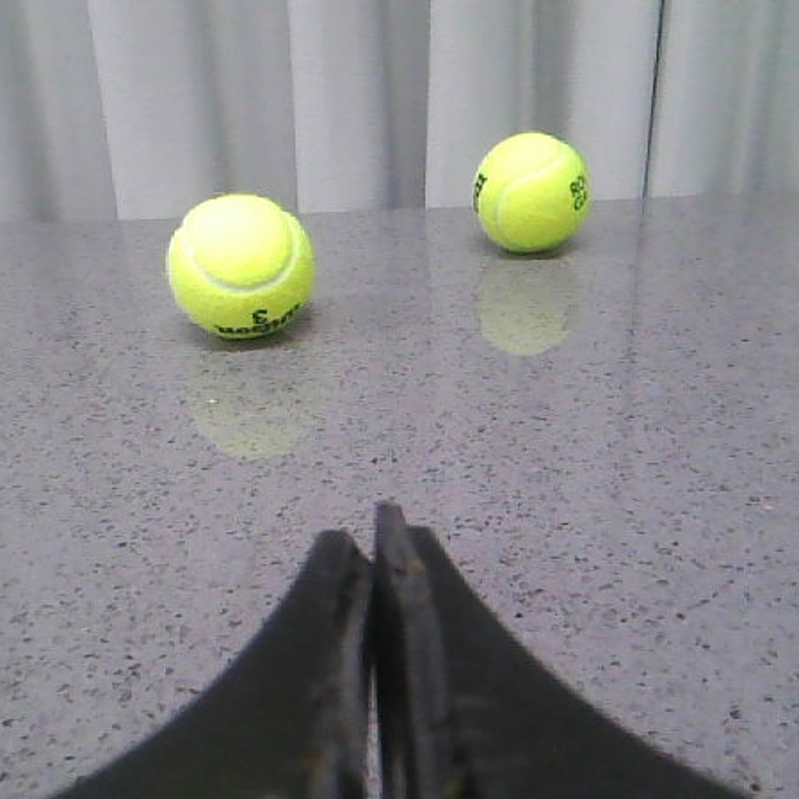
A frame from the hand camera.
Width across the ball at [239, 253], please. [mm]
Roughly 68 millimeters.
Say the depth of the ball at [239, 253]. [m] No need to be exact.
Estimated at 0.40 meters.
